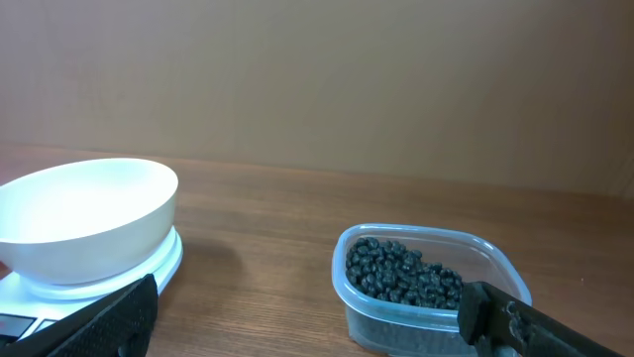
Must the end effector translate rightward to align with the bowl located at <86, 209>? no
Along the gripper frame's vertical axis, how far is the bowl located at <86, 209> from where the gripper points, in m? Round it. 0.11 m down
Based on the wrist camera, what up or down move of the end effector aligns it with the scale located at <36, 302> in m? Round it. 0.15 m down
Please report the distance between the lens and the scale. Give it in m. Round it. 0.28 m
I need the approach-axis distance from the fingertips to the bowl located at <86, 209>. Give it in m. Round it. 0.24 m
